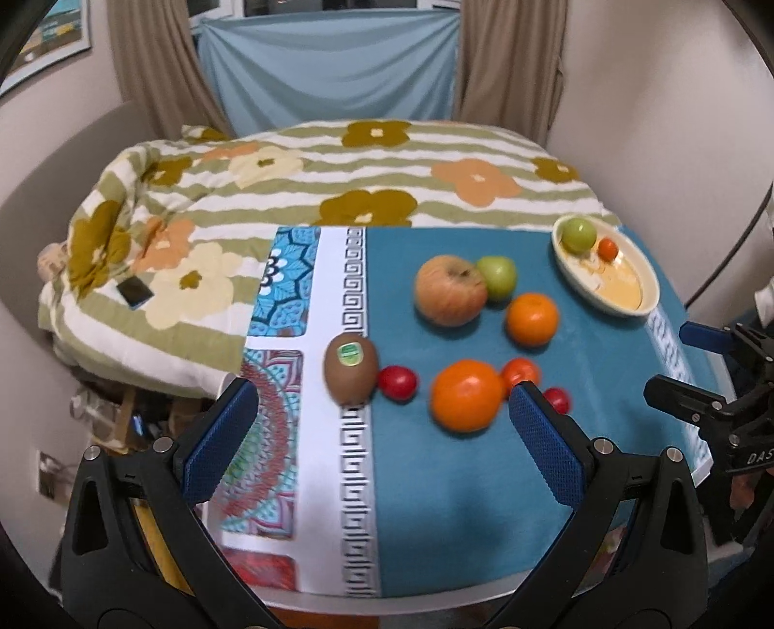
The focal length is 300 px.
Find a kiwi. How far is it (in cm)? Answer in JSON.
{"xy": [351, 369], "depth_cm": 23.9}
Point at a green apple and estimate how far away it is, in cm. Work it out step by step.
Location: (498, 277)
Opposite edges: (491, 255), (507, 300)
Span in pixels = √((507 − 491)² + (300 − 255)²) = 48 px
Real span ≈ 5.1 cm
Depth = focal length × real span / span in pixels = 300 × 5.1 / 48 = 31.9 cm
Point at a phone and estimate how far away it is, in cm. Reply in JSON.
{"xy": [134, 292], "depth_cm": 55.9}
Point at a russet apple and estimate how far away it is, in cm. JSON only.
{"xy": [450, 291], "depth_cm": 26.3}
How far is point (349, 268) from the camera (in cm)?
35.9
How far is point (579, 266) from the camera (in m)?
0.364
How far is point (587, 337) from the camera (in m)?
0.297
